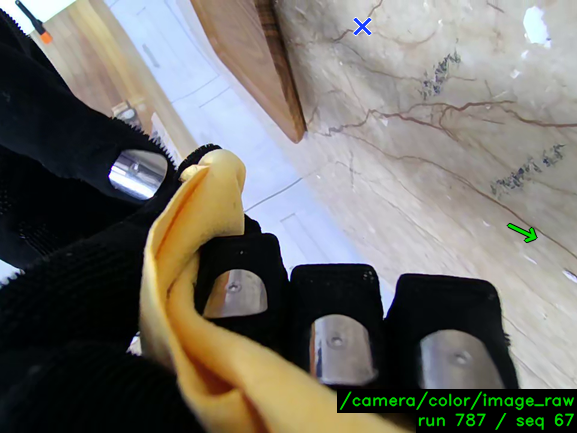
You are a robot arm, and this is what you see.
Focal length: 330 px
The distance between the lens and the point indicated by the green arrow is 0.151m.
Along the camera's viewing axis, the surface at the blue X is 0.180m out.
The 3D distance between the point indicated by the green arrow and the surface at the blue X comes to 0.134m.
